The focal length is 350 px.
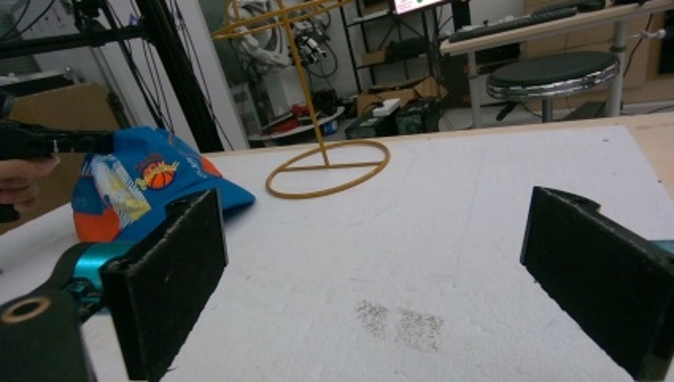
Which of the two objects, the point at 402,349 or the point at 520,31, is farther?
the point at 520,31

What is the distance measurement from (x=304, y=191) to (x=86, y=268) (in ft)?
1.039

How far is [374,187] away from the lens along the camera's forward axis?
353 millimetres

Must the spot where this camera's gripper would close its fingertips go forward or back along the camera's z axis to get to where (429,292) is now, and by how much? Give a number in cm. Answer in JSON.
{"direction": "forward", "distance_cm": 9.3}

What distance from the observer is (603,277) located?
7.1 cm

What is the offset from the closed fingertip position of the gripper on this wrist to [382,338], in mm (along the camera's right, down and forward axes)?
(16, 73, 72)

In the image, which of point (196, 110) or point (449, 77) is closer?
point (196, 110)

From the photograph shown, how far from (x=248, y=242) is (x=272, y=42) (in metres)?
3.086

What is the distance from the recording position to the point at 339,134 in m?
3.027

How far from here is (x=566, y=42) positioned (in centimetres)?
189.1

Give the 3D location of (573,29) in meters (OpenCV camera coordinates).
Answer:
(0.796, -0.542, 1.155)

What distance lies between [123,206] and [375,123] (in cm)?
142.7

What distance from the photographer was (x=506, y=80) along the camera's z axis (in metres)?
0.942

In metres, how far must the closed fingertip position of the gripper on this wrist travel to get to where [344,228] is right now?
0.185

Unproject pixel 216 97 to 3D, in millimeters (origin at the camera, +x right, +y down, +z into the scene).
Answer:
(-882, -681, 2540)

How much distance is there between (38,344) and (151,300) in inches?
0.68

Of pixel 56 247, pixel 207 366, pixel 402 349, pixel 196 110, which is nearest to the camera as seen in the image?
pixel 402 349

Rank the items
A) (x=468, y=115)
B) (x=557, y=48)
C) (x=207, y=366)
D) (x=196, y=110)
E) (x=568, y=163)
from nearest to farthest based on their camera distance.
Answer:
(x=207, y=366) < (x=568, y=163) < (x=196, y=110) < (x=557, y=48) < (x=468, y=115)

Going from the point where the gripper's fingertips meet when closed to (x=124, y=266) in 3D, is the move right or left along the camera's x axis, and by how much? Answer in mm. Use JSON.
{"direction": "left", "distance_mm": 46}

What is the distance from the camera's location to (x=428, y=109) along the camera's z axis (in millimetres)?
1851

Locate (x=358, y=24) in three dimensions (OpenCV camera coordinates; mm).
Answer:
(207, -1574, 3276)

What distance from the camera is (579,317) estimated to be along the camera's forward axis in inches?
3.08

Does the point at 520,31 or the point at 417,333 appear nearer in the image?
the point at 417,333

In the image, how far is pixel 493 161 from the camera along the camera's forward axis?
0.337 meters

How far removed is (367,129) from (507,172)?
139.4 cm

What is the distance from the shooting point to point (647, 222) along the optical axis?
8.40 inches

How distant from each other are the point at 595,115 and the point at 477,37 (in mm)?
1005
